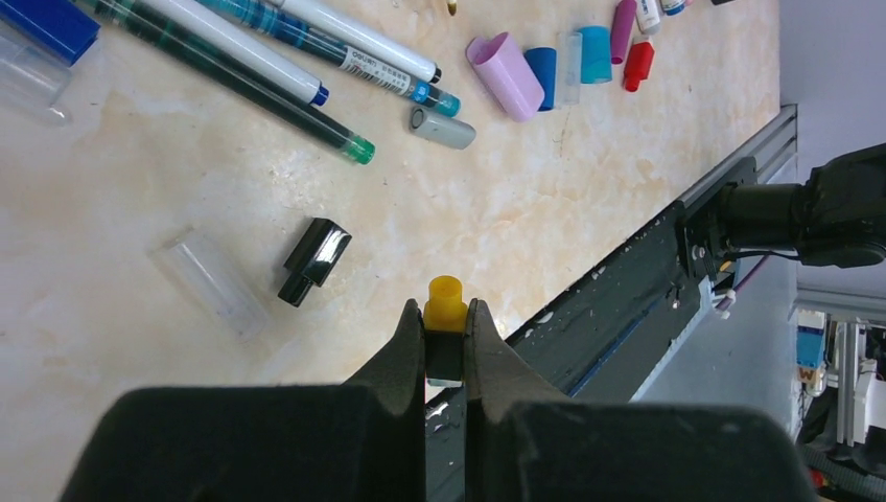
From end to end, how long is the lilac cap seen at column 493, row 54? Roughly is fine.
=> 4 centimetres
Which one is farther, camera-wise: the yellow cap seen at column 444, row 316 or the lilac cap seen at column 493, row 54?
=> the lilac cap
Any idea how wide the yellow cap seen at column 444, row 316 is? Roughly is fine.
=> 1 centimetre
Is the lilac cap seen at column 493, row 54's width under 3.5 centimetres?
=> yep
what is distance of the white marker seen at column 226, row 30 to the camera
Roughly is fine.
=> 14 centimetres
